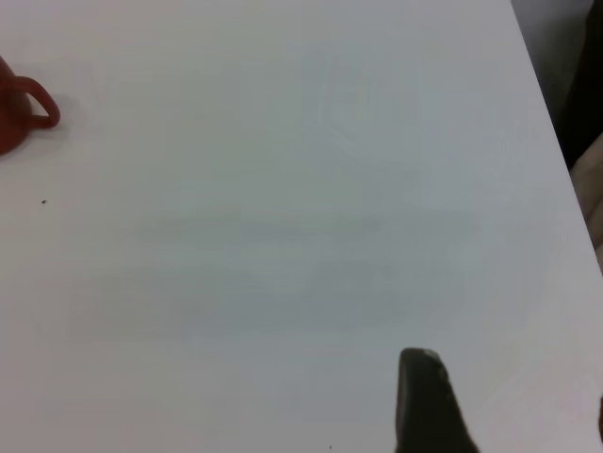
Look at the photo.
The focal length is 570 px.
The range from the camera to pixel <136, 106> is 0.577 m.
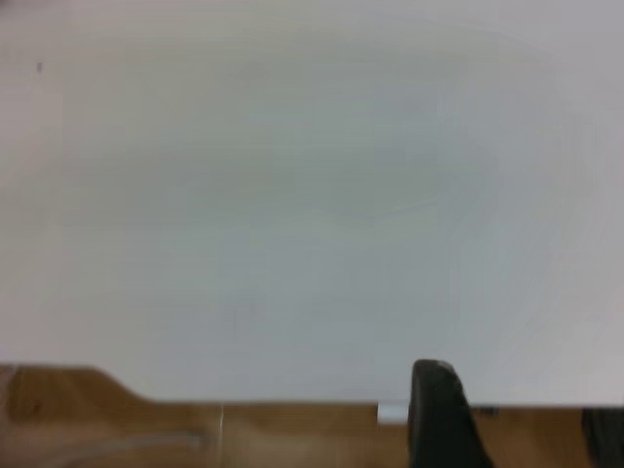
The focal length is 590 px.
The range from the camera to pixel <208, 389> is 0.399 m.
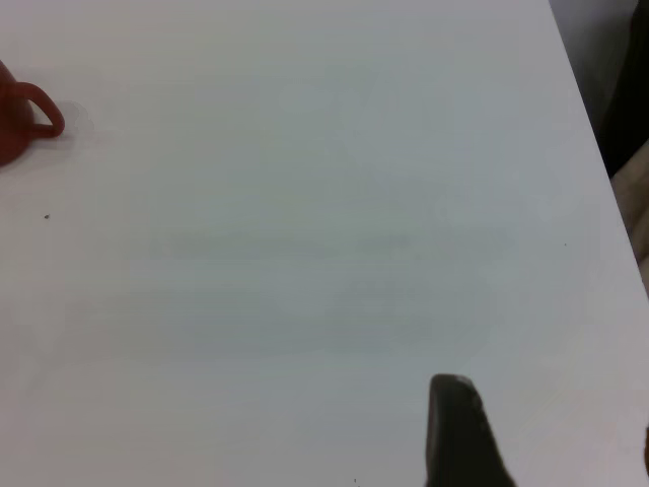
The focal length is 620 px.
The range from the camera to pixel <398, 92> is 0.585 m.
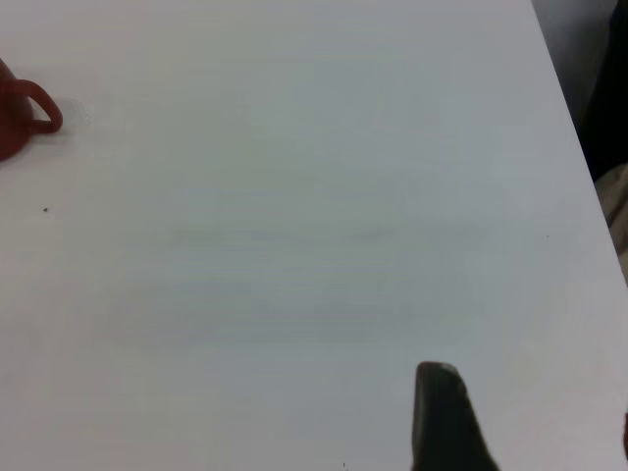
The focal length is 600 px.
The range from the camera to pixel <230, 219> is 0.510 m.
